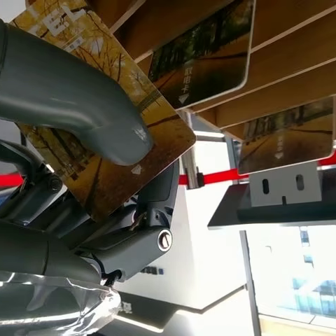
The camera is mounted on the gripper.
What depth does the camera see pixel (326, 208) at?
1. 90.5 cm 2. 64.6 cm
1
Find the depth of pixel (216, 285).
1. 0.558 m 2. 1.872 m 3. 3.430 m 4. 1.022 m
3
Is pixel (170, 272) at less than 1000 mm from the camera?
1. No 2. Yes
1
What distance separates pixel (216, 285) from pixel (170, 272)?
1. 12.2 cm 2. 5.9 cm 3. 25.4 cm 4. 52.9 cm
4
